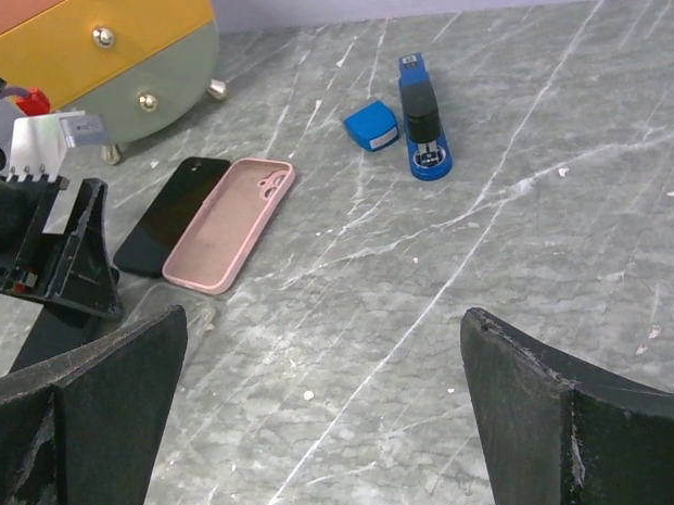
* **tool tip to the cases at (223, 234) along axis:** 0.222 m.
* **the cases at (223, 234) lateral offset from jaws:** Left: 0.107 m.
